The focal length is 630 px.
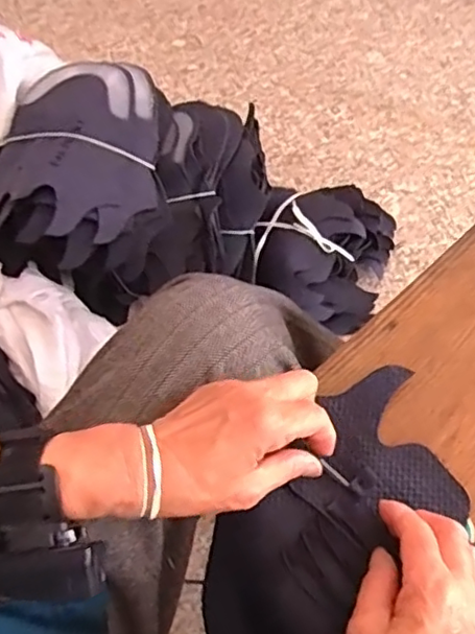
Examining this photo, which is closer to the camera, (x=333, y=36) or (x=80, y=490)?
(x=80, y=490)

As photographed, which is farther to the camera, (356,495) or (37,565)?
(356,495)

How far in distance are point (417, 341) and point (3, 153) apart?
0.590 metres

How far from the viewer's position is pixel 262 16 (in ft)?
3.991

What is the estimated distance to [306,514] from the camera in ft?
1.335

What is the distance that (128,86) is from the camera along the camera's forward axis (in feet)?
2.648

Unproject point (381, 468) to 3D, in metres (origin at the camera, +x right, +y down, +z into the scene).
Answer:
(0.098, 0.103, 0.413)

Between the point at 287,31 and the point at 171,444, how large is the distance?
1.022 m

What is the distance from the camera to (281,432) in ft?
1.194

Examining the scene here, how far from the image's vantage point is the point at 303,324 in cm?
54.2

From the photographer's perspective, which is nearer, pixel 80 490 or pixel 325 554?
pixel 80 490

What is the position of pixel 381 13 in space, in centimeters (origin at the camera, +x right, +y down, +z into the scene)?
(27.0, -55.5, 117.2)

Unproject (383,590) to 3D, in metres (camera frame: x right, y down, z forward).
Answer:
(0.083, 0.155, 0.342)

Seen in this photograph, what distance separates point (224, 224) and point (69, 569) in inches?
21.71

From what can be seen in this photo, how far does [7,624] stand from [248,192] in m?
0.567

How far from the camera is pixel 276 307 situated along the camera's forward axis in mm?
483

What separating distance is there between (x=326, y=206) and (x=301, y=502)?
59.1cm

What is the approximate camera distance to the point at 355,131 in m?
1.071

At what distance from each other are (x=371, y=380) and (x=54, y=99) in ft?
1.892

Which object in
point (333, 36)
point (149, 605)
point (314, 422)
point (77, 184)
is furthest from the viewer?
point (333, 36)

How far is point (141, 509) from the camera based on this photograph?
35.0cm

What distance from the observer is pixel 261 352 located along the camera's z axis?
439mm

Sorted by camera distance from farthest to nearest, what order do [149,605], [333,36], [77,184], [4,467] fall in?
[333,36], [77,184], [149,605], [4,467]
